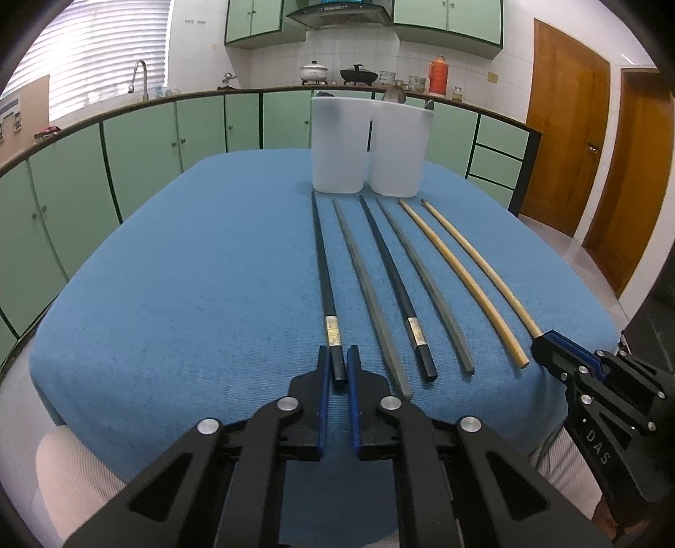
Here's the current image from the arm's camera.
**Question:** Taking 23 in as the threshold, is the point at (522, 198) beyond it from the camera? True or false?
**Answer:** true

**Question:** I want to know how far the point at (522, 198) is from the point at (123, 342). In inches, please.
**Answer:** Best guess: 81.1 in.

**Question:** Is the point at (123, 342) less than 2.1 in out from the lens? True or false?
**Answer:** false

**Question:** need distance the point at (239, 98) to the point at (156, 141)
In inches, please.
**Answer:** They're about 31.3 in apart.

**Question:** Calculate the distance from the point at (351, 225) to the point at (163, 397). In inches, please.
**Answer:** Looks like 8.2 in.

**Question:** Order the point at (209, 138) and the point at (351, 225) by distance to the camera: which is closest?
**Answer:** The point at (351, 225), it seems.

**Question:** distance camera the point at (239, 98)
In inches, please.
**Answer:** The camera is 56.8 in from the point at (239, 98).

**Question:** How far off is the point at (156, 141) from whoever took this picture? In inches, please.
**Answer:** Close to 39.1 in.

